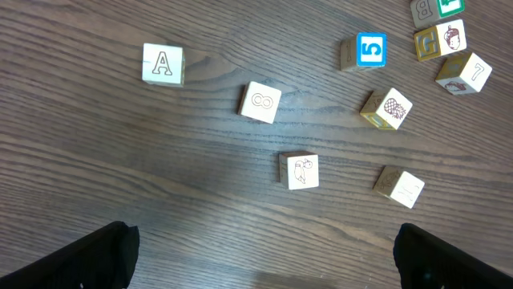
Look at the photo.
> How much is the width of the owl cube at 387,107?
My estimate is 3.9cm.
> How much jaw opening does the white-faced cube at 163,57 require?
I'd say 3.2cm.
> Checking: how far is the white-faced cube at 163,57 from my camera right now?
It's about 20.8cm away.
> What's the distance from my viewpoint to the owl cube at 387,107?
I'd say 25.0cm.
